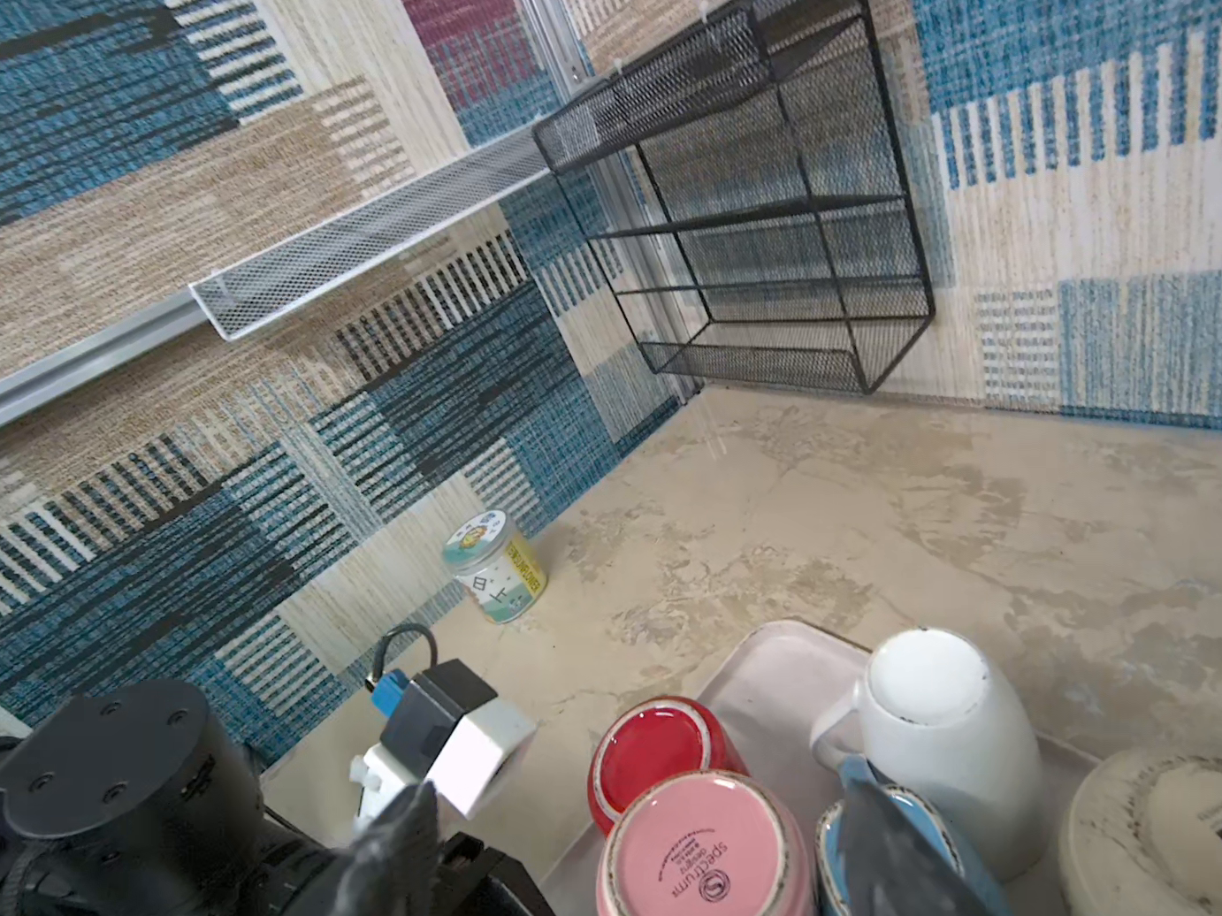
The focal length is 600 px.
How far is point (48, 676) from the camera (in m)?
0.579
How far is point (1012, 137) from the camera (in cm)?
46.6
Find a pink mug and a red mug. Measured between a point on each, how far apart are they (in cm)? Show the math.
Pink mug: at (706, 898), depth ~ 20.9 cm
Red mug: at (664, 740), depth ~ 34.1 cm
Gap in the image plane ~ 0.9 cm
Depth gap = 34.1 - 20.9 = 13.2 cm
Total distance = sqrt(gap in the image plane**2 + depth gap**2) = sqrt(0.9**2 + 13.2**2) = 13.2 cm
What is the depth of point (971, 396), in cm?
61.2
